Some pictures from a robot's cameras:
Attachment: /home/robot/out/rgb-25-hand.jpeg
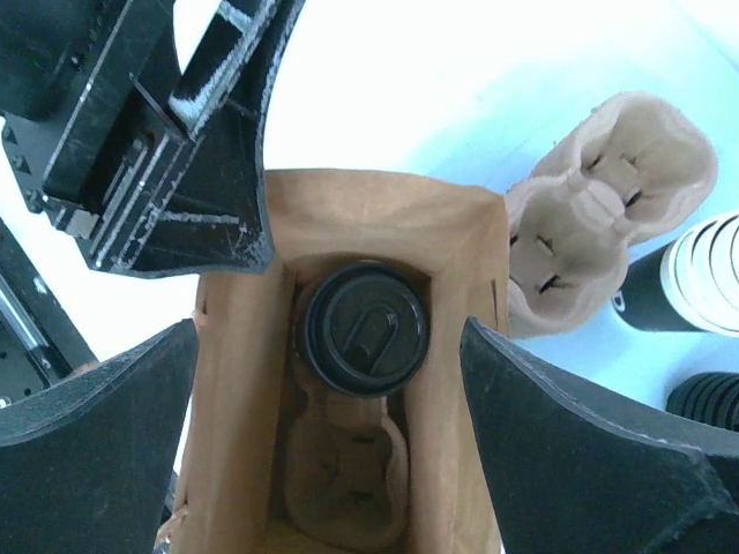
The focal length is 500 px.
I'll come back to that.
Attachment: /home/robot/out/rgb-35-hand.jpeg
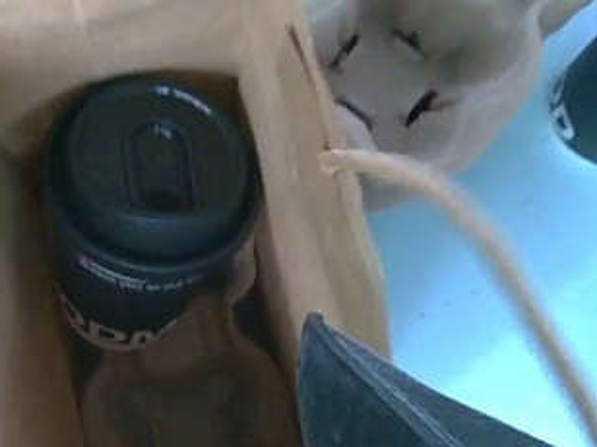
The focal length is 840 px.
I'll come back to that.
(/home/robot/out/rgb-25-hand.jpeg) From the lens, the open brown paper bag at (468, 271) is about 0.26 m away.
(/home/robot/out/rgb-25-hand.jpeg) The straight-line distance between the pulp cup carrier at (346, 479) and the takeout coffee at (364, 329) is 0.17 m.
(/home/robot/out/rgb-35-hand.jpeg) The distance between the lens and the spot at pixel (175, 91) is 0.31 m.
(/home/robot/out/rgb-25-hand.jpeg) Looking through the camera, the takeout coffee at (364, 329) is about 0.32 m away.
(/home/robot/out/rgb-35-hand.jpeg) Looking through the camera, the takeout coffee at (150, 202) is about 0.31 m away.
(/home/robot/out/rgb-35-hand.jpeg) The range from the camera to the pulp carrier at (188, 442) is 0.43 m.
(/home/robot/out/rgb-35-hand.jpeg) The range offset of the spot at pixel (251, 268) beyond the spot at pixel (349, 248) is 0.22 m.
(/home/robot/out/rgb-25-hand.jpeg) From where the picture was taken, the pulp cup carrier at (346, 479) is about 0.42 m away.
